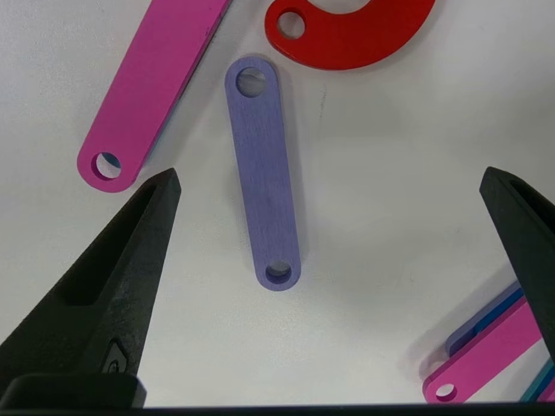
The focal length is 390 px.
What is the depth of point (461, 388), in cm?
16.7
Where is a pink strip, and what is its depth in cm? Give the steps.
Position in the image: (154, 82)
Edge pixels: (122, 61), (182, 93)
Apparent size = √((182 − 122)² + (93 − 61)²) = 68 px
Real size ≈ 2.1 cm
Distance from the camera = focal length × real size ÷ apparent size = 390 × 2.1 ÷ 68 = 12.0 cm
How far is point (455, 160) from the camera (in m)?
0.152
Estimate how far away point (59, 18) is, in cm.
12.9
